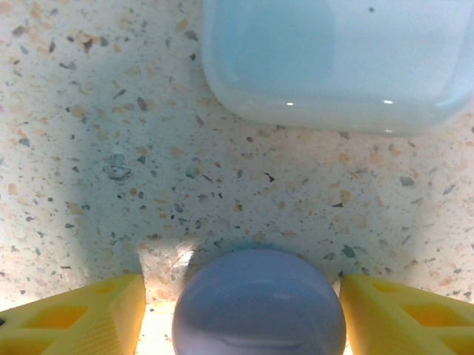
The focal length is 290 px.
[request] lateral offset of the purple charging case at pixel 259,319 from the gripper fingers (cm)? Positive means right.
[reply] +0.4
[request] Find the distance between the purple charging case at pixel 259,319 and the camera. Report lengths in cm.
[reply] 7.3
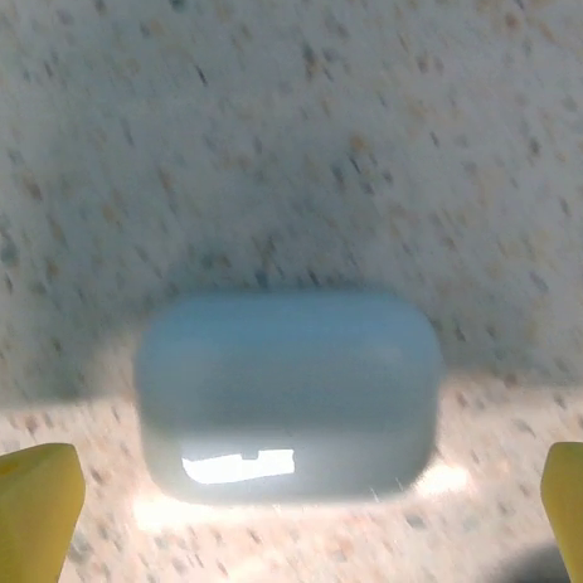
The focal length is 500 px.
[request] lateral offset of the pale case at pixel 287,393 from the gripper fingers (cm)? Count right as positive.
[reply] -0.4
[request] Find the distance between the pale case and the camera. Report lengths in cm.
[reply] 8.9
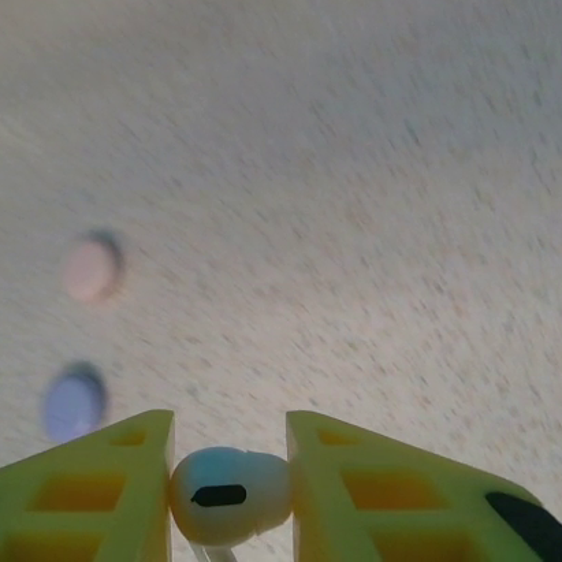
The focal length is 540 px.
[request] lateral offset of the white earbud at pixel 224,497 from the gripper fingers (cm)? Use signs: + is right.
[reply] -0.1
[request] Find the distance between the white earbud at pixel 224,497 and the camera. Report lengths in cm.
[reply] 8.0
